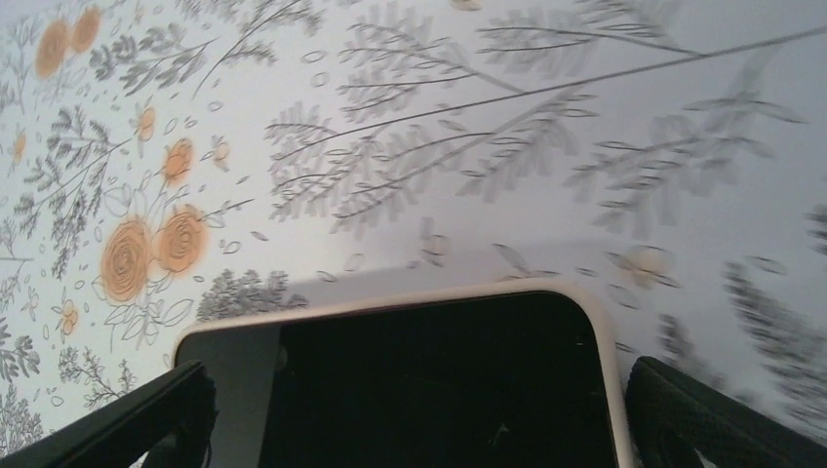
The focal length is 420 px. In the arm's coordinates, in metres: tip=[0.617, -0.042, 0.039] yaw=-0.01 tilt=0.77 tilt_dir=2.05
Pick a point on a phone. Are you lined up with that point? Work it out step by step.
Phone: pixel (463, 375)
Spot straight below the gripper: (451, 379)
Error right in the picture ≈ 0.003 m
Error up in the picture ≈ 0.001 m
Picture right, in the arm's axes = (cos(yaw), sin(yaw)) = (cos(-0.01), sin(-0.01)) = (1.000, -0.010)
Picture up, in the arm's axes = (-sin(yaw), cos(yaw)) = (0.010, 1.000)
Move = error right * picture right + error up * picture up = 0.003 * (1.000, -0.010) + 0.001 * (0.010, 1.000) = (0.003, 0.001) m
Target = tip + move = (0.617, -0.042) + (0.003, 0.001) = (0.620, -0.041) m
Length of the move = sqrt(0.003^2 + 0.001^2) = 0.003 m
Lined up (within 0.02 m)? 0.003 < 0.02, so yes
